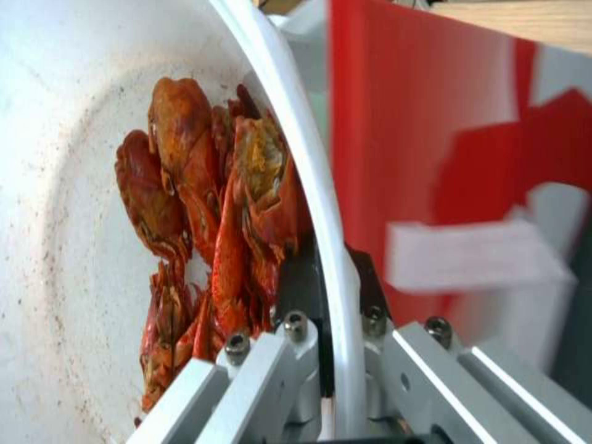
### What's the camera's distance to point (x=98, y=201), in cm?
The range from the camera to point (x=98, y=201) is 17.4 cm.

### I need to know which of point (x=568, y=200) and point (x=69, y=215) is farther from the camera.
Checking point (x=568, y=200) against point (x=69, y=215), the farther from the camera turns out to be point (x=568, y=200).

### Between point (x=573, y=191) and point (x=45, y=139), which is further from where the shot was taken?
Between point (x=45, y=139) and point (x=573, y=191), the more distant from the lens is point (x=573, y=191).

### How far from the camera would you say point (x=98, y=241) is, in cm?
Looking through the camera, point (x=98, y=241) is about 17.7 cm away.

